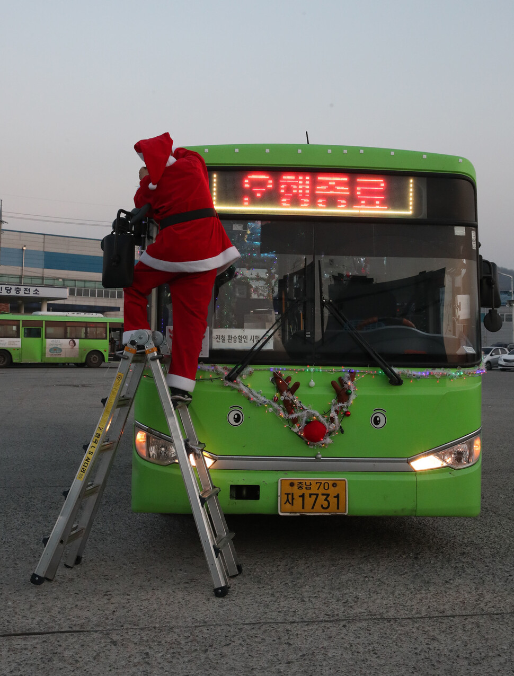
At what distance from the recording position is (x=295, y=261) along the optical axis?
14.2 feet

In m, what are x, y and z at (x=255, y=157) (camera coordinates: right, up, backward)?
(-0.01, 1.20, -4.44)

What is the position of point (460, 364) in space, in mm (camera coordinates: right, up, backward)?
(1319, -172, -4344)

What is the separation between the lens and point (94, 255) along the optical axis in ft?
245

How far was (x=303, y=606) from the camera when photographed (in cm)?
349

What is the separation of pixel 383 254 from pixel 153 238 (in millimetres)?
1486

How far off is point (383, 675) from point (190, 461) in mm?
1564

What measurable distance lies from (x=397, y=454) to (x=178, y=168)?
2.20m

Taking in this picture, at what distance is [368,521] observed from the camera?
17.8 ft

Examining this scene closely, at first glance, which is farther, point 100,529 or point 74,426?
point 74,426

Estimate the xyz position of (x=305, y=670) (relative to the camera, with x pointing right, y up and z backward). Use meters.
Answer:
(0.20, -1.37, -2.77)

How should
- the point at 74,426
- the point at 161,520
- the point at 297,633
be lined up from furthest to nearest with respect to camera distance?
1. the point at 74,426
2. the point at 161,520
3. the point at 297,633

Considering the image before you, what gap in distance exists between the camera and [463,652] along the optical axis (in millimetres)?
2957

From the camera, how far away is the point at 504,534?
16.3ft

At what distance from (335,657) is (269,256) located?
2398 mm

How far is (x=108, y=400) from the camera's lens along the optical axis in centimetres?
388

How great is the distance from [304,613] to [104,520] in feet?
7.82

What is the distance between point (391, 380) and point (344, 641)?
164cm

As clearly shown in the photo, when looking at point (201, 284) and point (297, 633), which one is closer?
point (297, 633)

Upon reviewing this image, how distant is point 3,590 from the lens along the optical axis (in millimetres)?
3686

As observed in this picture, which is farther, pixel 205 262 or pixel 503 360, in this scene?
pixel 503 360

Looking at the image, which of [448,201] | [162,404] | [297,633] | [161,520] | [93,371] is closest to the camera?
[297,633]

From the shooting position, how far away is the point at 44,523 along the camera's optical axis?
5203 mm
